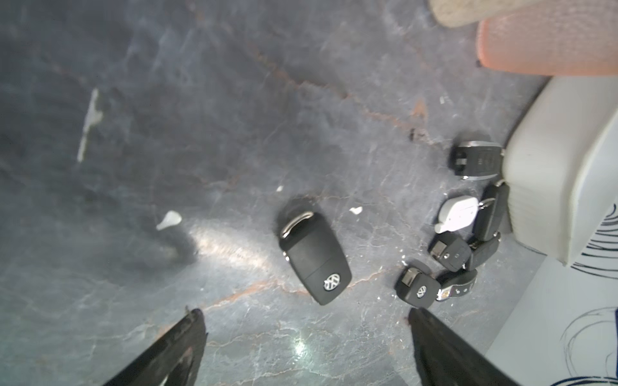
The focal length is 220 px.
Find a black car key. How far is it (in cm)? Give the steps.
Location: (310, 245)
Opposite edges: (294, 271), (338, 242)
Size in the image = sqrt((338 - 294)**2 + (271 - 242)**2) = 53 px
Actual size ~ 3.2 cm
Depth = focal length * actual size / size in the image = 220 * 3.2 / 53 = 13.3 cm
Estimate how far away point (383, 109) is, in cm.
14.3
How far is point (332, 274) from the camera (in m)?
0.14
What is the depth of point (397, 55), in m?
0.13
